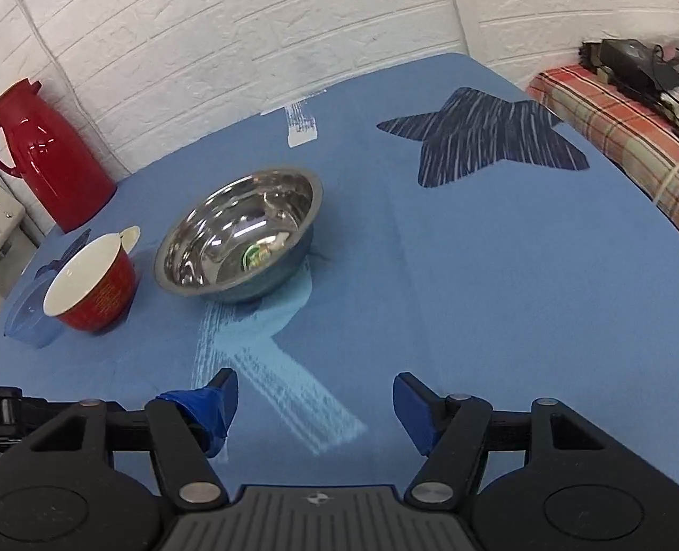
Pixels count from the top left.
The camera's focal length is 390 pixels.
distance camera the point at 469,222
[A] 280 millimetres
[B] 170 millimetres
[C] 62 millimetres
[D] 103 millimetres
[A]
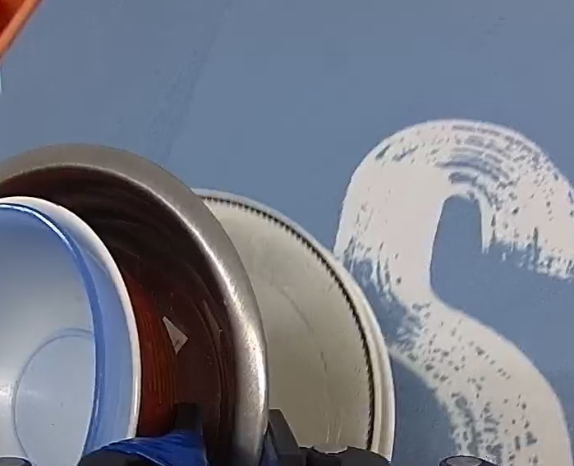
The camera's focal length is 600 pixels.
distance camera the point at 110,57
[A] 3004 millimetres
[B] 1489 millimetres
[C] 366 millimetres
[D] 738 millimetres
[C]
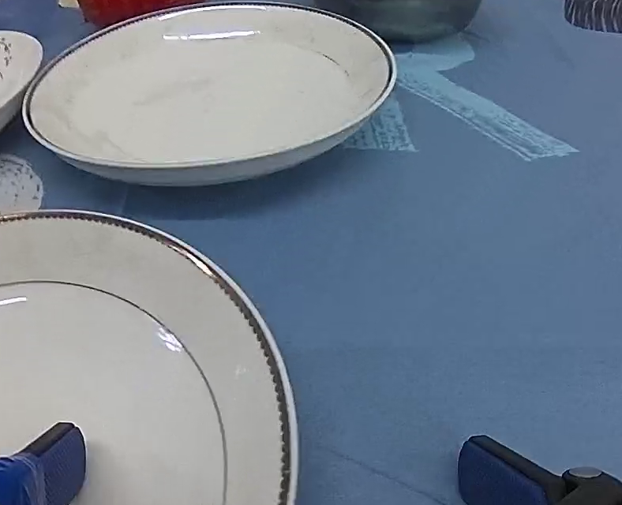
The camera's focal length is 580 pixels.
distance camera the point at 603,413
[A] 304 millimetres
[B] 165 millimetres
[B]
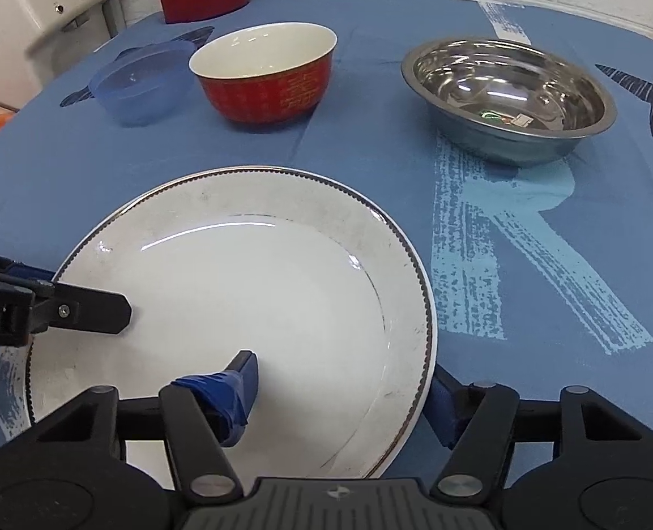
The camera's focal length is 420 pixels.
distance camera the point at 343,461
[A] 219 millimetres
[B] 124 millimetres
[B]
